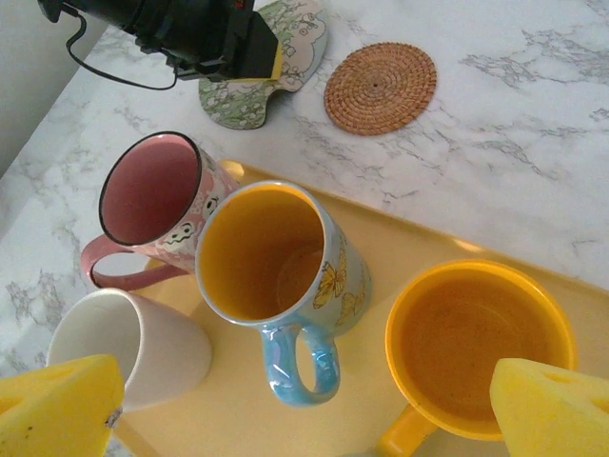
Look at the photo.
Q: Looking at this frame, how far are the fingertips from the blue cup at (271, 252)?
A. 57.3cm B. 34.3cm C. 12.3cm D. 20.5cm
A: D
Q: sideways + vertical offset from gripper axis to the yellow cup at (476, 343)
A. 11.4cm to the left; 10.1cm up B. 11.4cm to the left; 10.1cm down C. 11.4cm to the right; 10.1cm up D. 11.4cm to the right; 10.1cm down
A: D
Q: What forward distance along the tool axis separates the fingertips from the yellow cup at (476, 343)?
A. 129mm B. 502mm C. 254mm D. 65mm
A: A
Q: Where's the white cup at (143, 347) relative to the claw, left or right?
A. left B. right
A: A
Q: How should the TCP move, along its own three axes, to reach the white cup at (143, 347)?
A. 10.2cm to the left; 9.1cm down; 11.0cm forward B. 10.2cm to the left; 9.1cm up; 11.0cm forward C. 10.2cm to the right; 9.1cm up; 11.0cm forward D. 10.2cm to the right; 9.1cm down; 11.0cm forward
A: A
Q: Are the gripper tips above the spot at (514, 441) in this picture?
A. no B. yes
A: B
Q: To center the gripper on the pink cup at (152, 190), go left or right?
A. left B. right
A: A
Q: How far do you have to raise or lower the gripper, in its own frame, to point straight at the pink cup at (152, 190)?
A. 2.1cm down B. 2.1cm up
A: A
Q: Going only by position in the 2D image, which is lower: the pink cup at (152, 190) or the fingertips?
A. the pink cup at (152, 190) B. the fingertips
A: B
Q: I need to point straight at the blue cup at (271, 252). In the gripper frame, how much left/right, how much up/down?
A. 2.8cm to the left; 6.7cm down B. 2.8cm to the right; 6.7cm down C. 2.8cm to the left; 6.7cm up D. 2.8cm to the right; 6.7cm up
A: A
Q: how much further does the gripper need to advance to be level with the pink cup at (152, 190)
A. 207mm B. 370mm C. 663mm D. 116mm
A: A
